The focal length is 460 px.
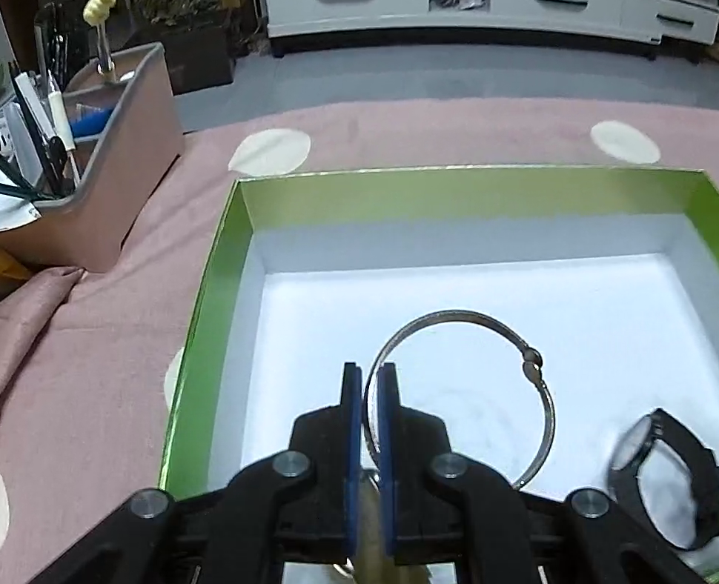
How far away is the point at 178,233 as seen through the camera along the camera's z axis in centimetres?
30.9

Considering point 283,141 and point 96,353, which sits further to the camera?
point 283,141

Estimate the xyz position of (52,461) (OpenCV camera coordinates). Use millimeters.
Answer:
(-170, 98, 199)

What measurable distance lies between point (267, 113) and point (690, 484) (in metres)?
1.389

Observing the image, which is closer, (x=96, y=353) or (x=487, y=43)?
(x=96, y=353)

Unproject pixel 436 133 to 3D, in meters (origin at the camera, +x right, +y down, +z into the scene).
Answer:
(0.065, -0.132, 0.363)

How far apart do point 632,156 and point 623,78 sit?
4.973ft

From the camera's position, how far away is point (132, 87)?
11.15 inches

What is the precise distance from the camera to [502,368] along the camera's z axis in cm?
22.6

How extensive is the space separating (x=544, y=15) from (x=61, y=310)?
1.841m

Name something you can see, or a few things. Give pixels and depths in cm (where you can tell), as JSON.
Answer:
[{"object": "black watch", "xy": [673, 479], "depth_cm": 17.3}, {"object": "pink polka-dot cloth", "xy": [69, 352], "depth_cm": 24.6}, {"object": "green box", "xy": [211, 264], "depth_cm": 18.6}, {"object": "thin silver bangle", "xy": [514, 342]}]

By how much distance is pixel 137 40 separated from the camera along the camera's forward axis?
4.378ft

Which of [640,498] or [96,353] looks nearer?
[640,498]

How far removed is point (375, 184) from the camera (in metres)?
0.224

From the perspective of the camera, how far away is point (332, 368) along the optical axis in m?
0.233

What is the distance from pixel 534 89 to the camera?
1354 mm

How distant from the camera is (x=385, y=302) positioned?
0.844ft

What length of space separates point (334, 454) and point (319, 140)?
320mm
